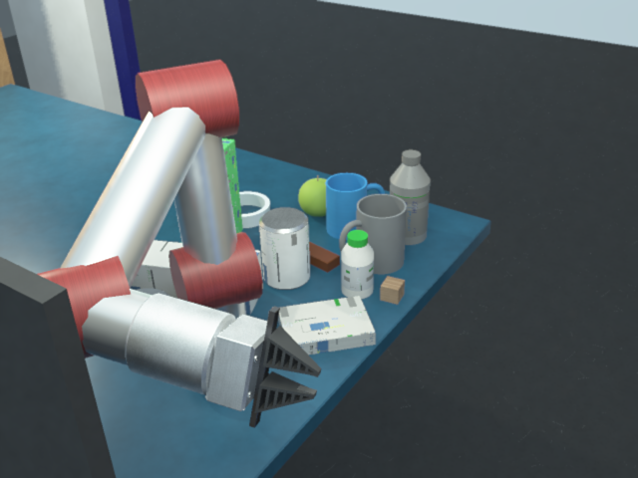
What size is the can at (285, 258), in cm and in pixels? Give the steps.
Actual size ≈ 12.4 cm
Edges: (282, 208), (288, 289)
Size in the image = √((288 - 282)² + (289 - 208)²) = 81 px
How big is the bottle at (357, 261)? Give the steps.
Actual size ≈ 10.0 cm
Edges: (357, 230), (357, 295)
Size in the image = 295 - 230 = 65 px
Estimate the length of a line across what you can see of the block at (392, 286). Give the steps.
Actual size ≈ 3.7 cm
Edges: (389, 302), (395, 278)
Size in the image = √((395 - 389)² + (302 - 278)²) = 25 px
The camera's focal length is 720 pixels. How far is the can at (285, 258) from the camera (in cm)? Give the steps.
Distance from the camera = focal length · actual size / size in the image = 720 · 12.4 / 81 = 110.2 cm
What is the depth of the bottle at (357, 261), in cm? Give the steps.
Distance from the camera = focal length · actual size / size in the image = 720 · 10.0 / 65 = 110.8 cm
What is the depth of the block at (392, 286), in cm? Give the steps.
Distance from the camera = focal length · actual size / size in the image = 720 · 3.7 / 25 = 106.6 cm
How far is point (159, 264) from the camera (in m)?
1.060
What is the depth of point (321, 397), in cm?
91.8
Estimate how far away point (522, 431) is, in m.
2.033
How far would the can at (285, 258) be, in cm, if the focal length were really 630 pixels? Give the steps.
Distance from the camera = focal length · actual size / size in the image = 630 · 12.4 / 81 = 96.4 cm
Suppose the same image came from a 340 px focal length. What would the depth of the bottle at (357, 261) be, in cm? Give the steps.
Distance from the camera = focal length · actual size / size in the image = 340 · 10.0 / 65 = 52.3 cm
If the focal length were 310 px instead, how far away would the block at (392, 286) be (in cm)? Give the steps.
Distance from the camera = focal length · actual size / size in the image = 310 · 3.7 / 25 = 45.9 cm
